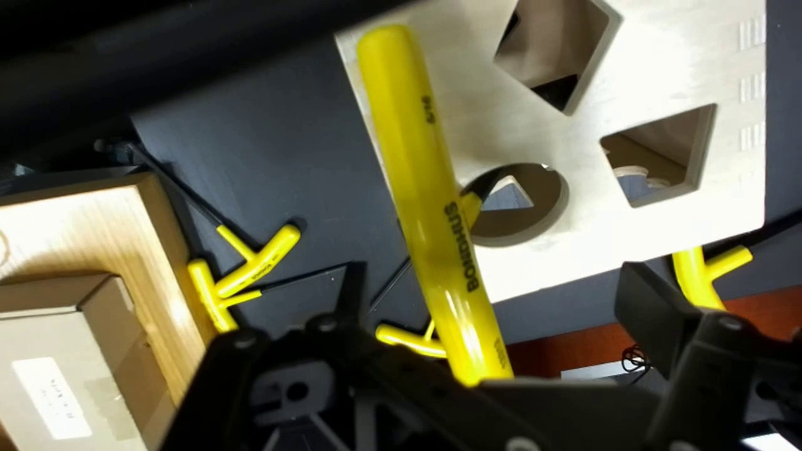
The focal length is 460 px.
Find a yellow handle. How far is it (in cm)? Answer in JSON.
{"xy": [433, 218], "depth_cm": 13.0}
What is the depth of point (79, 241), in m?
0.299
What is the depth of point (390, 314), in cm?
36.0
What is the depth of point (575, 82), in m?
0.285
